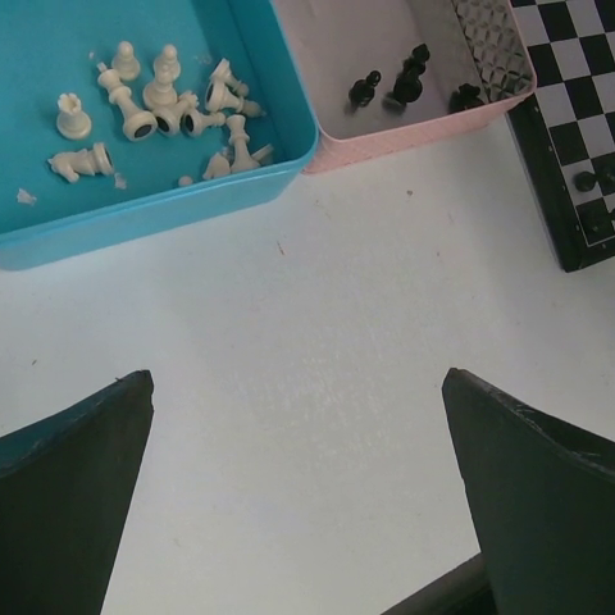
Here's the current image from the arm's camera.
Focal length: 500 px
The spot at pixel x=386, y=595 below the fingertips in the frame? Yes.
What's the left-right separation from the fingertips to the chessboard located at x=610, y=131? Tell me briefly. Roughly 0.251 m right.
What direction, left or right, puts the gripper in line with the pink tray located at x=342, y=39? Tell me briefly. That's right.
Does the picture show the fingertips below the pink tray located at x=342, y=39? Yes.
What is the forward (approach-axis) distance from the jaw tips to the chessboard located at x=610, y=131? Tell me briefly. It's 0.283 m.
